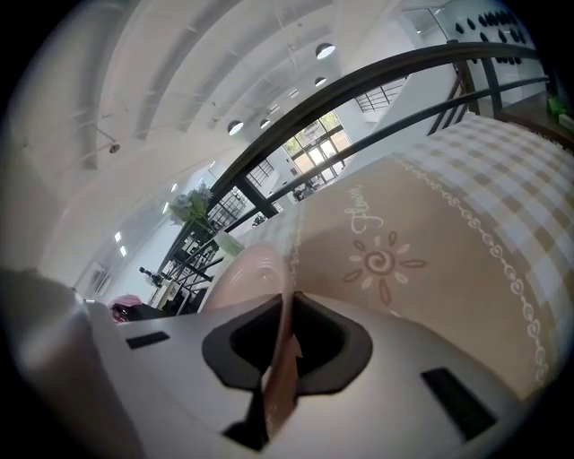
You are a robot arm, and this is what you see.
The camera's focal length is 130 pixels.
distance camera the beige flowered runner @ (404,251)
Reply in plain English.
The scene depth at the beige flowered runner @ (404,251) is 15.5 centimeters.
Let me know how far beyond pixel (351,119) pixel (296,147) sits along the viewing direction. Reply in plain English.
Pixel (296,147) is farther from the camera than pixel (351,119) by 155.8 centimeters.
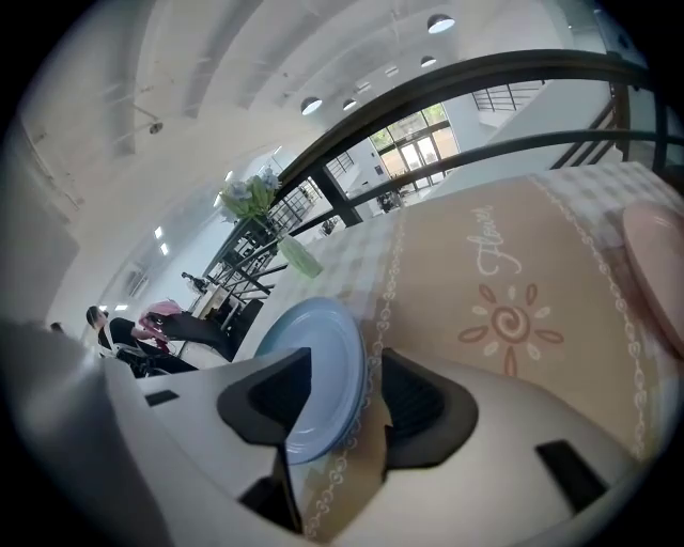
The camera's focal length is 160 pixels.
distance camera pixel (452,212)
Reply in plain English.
The scene depth at pixel (452,212) is 28.0 centimeters.
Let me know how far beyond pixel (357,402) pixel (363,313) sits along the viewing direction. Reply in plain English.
Pixel (363,313) is farther from the camera than pixel (357,402) by 11.7 centimeters.
